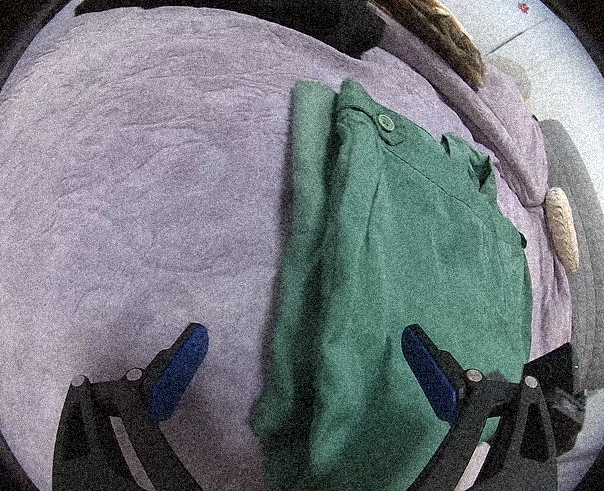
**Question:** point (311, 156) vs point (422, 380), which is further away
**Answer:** Point (311, 156)

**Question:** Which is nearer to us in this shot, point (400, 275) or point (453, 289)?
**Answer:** Point (400, 275)

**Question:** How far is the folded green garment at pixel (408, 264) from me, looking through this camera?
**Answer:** ~5.4 inches

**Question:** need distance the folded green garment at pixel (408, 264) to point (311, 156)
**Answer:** ~3.5 inches

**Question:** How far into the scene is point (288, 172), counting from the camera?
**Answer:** ~5.0 inches

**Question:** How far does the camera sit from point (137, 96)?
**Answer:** ~3.5 inches

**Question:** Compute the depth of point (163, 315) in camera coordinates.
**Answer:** ~3.4 inches

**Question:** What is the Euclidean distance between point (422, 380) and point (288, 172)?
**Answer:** ~4.9 inches

